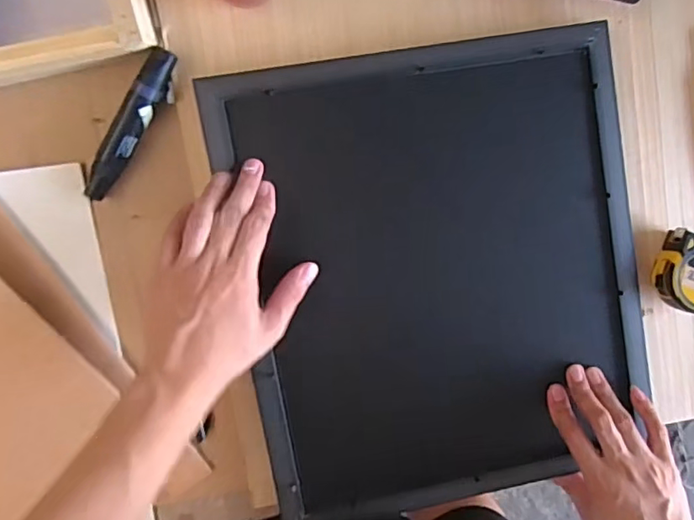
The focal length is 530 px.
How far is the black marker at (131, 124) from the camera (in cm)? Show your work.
Opposite edges: (171, 52), (90, 201)
Physical span across the line of sight ≈ 13.6 cm
Span in the image = √((171 - 90)² + (201 - 52)²) = 170 px
Distance = focal length · physical span / span in the image = 530 · 13.6 / 170 = 42.4 cm
